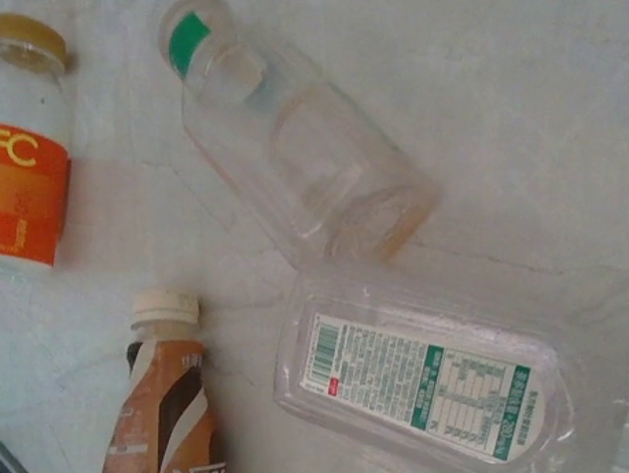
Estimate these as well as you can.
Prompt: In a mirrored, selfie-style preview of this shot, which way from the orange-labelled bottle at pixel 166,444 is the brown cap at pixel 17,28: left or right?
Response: Right.

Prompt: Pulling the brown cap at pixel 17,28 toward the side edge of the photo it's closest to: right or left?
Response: Left.

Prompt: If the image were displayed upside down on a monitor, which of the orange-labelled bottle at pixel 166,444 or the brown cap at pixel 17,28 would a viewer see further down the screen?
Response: The brown cap.

